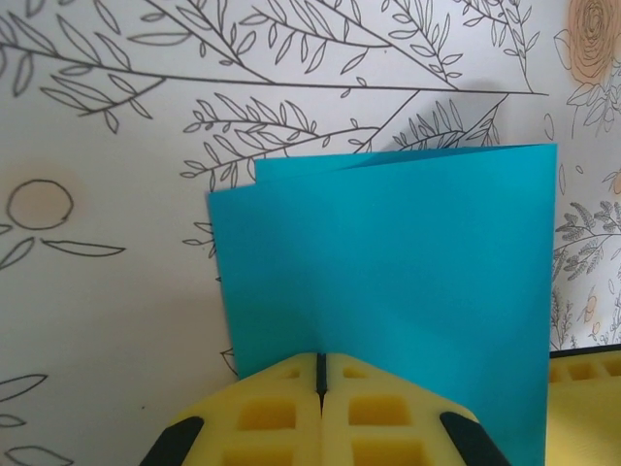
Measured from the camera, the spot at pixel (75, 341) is 6.5 cm away.
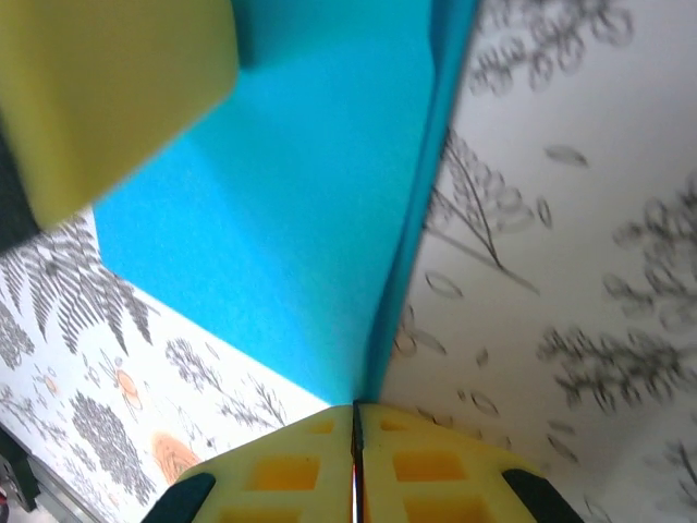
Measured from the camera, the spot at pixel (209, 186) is 9.0 cm away.
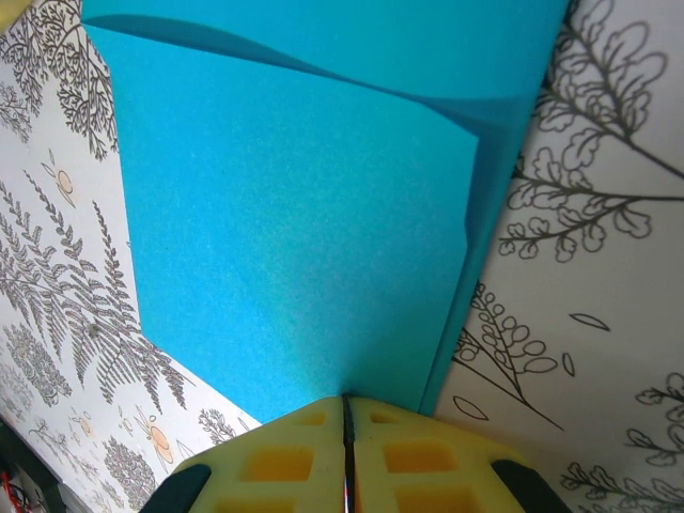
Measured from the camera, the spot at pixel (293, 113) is 7.0 cm away.
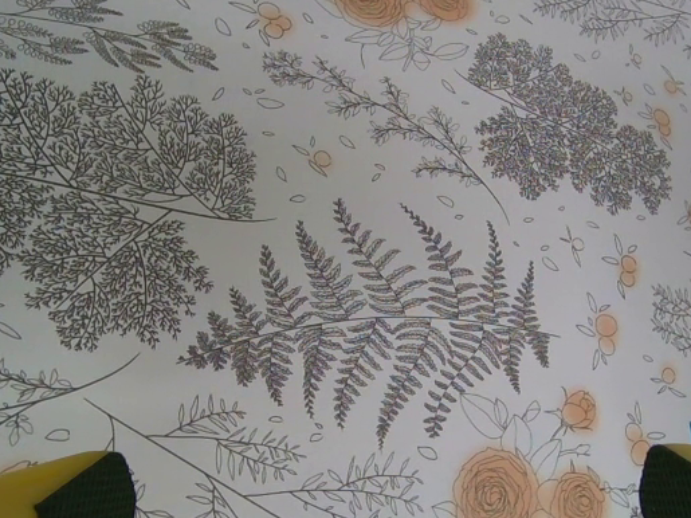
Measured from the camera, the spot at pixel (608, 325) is 24.6 cm away.
